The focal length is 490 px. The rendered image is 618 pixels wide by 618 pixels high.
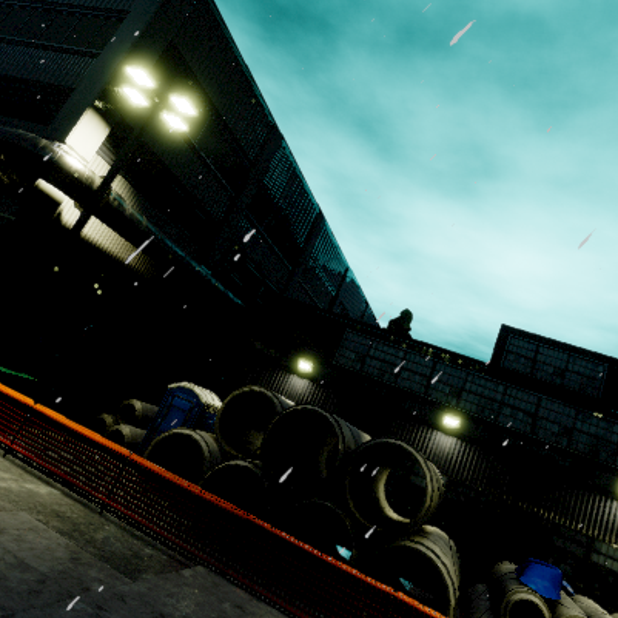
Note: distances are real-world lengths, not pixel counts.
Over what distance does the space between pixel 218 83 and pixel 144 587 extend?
55.8ft

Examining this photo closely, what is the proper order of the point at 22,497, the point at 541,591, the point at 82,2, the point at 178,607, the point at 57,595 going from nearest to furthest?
1. the point at 57,595
2. the point at 178,607
3. the point at 22,497
4. the point at 541,591
5. the point at 82,2

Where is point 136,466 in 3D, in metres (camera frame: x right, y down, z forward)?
(-3.54, 3.24, 10.91)

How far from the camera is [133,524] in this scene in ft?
34.4

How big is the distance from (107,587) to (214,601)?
184 centimetres

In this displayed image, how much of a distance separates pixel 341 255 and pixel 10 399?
1001 inches

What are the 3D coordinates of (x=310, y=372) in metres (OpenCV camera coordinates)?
(0.18, 2.45, 19.97)

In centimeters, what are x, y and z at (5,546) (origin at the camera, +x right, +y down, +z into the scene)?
(-414, 324, 742)

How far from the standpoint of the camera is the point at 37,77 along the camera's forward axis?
16.0 meters

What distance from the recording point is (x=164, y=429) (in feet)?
54.9

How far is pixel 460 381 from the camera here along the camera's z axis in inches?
718

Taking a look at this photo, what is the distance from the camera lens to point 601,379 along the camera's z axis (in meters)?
19.5

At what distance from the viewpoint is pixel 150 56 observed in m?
15.6

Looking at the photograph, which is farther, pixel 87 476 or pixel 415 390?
pixel 415 390

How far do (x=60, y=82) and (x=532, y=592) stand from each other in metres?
18.8

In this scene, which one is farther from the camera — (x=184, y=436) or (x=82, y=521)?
(x=184, y=436)

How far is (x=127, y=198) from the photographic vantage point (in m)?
17.0

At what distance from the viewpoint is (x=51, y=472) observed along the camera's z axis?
11.5 metres

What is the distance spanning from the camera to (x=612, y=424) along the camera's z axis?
53.3 ft

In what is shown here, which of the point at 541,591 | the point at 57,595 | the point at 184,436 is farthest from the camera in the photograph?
the point at 184,436

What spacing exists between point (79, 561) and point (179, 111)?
1145cm

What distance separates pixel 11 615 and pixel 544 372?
64.0ft

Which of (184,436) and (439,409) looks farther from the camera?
(439,409)
